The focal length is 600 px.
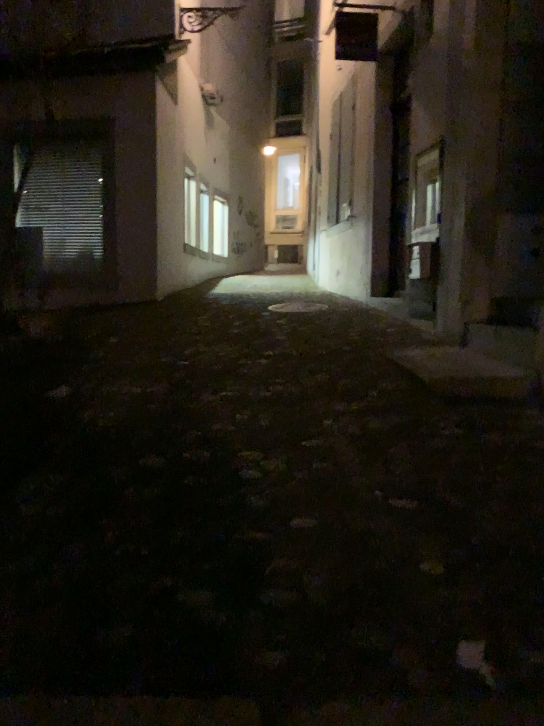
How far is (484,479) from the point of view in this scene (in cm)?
250

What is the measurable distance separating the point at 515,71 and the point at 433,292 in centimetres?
171

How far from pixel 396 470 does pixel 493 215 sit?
8.83 ft

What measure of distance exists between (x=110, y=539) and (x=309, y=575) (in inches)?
26.4

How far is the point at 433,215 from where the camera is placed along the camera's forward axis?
4.94 meters

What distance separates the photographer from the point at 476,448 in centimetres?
275

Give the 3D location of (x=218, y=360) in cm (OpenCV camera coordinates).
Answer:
(-36, 4, 412)

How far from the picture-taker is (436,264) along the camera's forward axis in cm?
492

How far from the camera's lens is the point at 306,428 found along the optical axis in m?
2.96

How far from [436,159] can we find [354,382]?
7.38ft

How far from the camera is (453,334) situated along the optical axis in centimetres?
466

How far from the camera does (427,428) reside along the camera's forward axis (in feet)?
9.80

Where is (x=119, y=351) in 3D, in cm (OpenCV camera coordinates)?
(-110, -2, 436)

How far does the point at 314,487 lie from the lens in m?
2.39

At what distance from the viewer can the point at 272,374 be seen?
3807 millimetres

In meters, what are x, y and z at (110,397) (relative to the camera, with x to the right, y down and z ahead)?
(-0.88, 0.23, 3.28)
